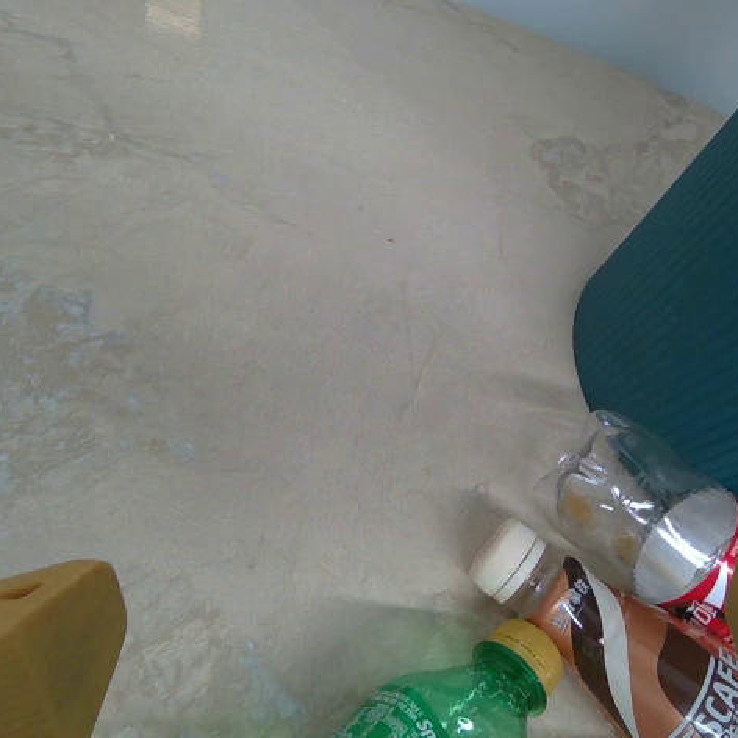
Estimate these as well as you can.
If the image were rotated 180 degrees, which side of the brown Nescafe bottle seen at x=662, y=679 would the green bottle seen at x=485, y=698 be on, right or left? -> right
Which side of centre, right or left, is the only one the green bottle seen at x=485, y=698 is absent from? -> left
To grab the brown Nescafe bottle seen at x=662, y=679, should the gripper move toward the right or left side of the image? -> right
